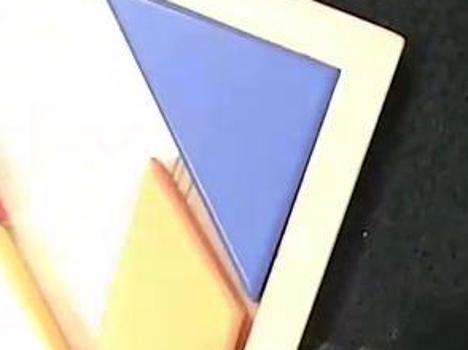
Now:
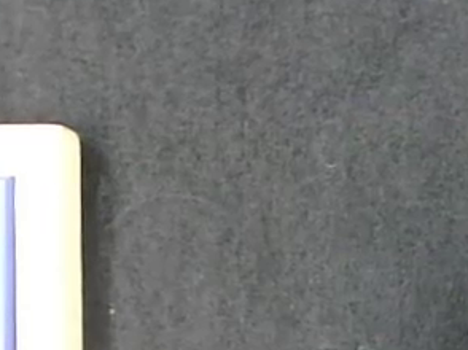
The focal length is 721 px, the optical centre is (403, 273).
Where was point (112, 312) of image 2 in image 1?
[365, 235]
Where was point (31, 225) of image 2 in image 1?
[335, 122]
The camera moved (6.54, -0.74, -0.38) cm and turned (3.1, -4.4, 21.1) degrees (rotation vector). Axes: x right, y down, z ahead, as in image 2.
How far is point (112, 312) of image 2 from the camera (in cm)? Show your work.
Match in image 1: (365, 235)
Lens distortion: small
With the camera's turn undone = (365, 235) rotated by (-3.1, 4.4, -21.1) degrees = (415, 279)
Shift in x = 415 - 112 = 303 px
Pixels from centre = 415 - 403 = 12 px
Depth = (focal length · move right - pixels from centre · move ahead) / shift = (721 · 6.54 - 12 · (-0.38)) / 303 = (4715.34 - (-4.56)) / 303 = 4719.9 / 303 = 15.6 cm
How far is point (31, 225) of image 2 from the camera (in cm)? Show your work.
Match in image 1: (335, 122)
Lens distortion: small
With the camera's turn undone = (335, 122) rotated by (-3.1, 4.4, -21.1) degrees = (348, 186)
Shift in x = 348 - 31 = 317 px
Pixels from centre = 348 - 403 = -55 px
Depth = (focal length · move right - pixels from centre · move ahead) / shift = (721 · 6.54 - (-55) · (-0.38)) / 317 = (4715.34 - 20.9) / 317 = 4694.44 / 317 = 14.8 cm
